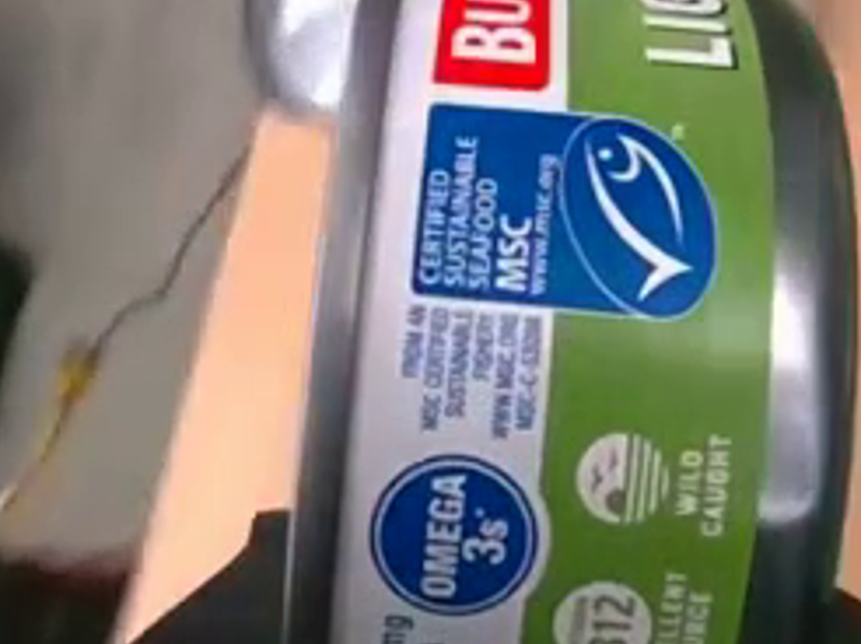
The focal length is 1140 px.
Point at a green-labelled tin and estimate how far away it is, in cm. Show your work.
Pixel: (572, 470)
Endpoints: (310, 404), (846, 456)
Apparent size = sqrt((846 - 310)**2 + (456 - 404)**2) = 539 px
Physical size ~ 3.4 cm
Depth = focal length * physical size / apparent size = 1140 * 3.4 / 539 = 7.2 cm
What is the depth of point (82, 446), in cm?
227.9
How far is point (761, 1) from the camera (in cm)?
8.4
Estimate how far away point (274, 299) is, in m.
0.301
